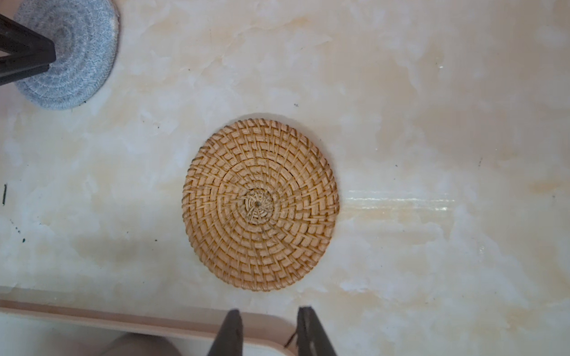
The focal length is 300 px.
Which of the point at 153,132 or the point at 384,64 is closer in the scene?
the point at 384,64

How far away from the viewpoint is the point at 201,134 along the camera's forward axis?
0.709ft

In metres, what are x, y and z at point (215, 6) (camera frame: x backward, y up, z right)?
(-0.216, 0.121, -0.052)

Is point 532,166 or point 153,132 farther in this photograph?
point 153,132

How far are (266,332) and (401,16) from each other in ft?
0.71

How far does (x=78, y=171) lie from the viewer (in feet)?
0.76

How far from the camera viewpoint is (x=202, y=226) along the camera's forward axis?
0.21m

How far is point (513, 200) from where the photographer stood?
0.19m

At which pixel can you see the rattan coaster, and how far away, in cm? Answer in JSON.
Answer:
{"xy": [260, 203], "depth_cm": 20.5}

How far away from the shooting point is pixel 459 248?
7.63 inches

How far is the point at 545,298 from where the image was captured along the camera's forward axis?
0.19 metres

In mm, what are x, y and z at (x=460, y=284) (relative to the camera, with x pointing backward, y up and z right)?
(-194, -59, 105)

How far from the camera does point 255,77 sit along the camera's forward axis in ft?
0.69

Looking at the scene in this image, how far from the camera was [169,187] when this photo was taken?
22.0 centimetres

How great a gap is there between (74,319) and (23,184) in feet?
0.37

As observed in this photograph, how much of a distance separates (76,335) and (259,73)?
227 mm

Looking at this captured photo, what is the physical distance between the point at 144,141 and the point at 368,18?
0.595 feet
